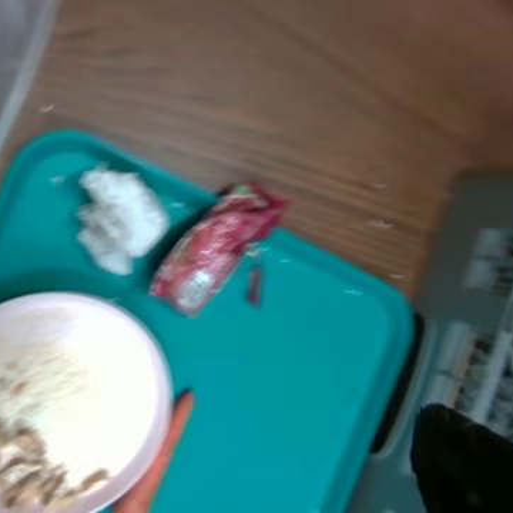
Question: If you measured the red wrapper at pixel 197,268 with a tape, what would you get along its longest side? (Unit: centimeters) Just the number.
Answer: 11.9

